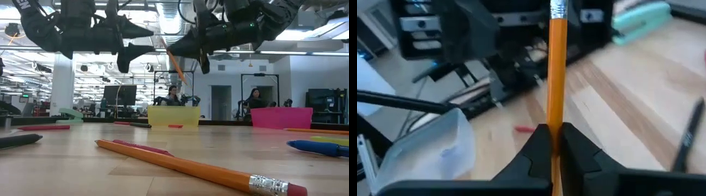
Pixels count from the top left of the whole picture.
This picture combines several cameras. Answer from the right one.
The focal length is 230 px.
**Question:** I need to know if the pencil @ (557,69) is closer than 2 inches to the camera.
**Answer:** No

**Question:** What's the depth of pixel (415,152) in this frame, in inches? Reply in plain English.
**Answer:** Along the camera's viewing axis, pixel (415,152) is 19.8 inches out.

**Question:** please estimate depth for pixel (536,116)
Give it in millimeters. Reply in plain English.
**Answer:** The range from the camera to pixel (536,116) is 447 millimeters.

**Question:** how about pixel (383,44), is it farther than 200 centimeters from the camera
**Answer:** Yes

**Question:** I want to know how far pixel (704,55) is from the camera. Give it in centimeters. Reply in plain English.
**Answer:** The depth of pixel (704,55) is 36.4 centimeters.

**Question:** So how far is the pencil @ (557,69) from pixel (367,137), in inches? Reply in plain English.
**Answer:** As the crow flies, the pencil @ (557,69) to pixel (367,137) is 23.4 inches.

